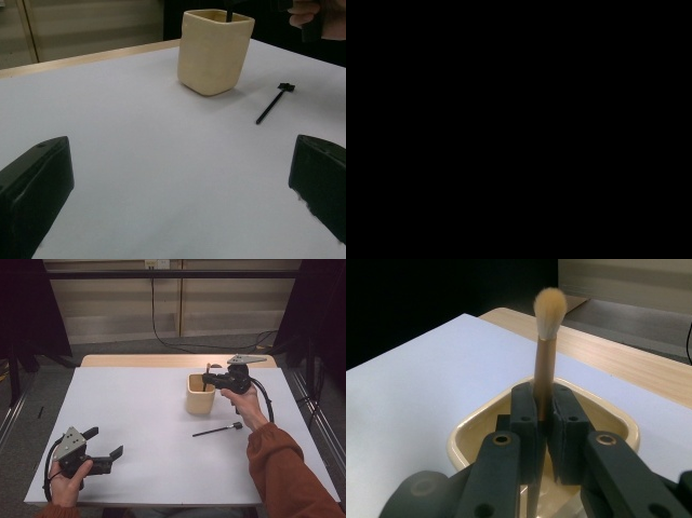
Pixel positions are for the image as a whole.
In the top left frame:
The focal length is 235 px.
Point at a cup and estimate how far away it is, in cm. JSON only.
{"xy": [212, 51], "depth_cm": 32.0}
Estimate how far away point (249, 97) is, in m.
0.38
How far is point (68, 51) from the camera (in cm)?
147.6
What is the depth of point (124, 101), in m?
0.34
